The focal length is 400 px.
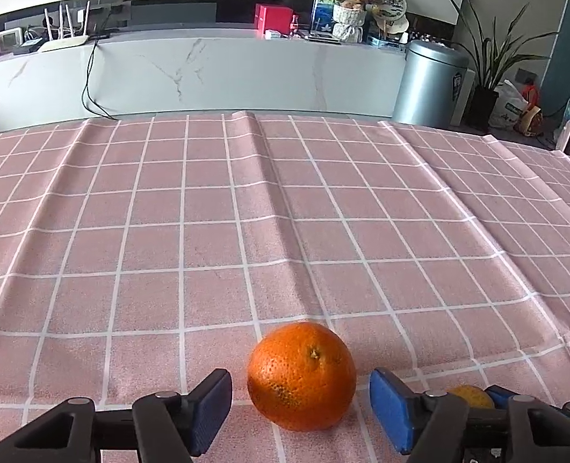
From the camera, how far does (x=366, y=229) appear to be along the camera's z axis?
28.7 centimetres

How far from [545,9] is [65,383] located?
2.639 m

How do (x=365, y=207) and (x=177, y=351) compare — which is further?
(x=365, y=207)

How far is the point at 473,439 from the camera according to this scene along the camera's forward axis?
0.081 meters

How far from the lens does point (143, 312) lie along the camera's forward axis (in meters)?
0.203

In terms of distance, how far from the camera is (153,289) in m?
0.217

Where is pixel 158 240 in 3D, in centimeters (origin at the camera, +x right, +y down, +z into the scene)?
(-8.2, 0.4, 25.2)

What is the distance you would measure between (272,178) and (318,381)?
0.680 ft

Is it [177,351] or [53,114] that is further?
[53,114]

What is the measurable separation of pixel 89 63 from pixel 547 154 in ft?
4.837

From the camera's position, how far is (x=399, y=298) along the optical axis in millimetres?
231

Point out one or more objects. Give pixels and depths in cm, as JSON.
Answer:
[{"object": "orange", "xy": [302, 377], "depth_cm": 14.4}, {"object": "pink checked tablecloth", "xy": [190, 245], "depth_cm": 25.1}]

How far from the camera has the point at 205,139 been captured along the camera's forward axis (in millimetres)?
380

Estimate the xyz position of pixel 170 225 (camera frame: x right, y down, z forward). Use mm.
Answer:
(-78, -5, 266)

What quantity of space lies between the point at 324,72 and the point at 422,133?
1208mm

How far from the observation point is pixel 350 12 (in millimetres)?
1533

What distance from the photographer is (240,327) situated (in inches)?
7.97

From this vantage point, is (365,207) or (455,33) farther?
(455,33)
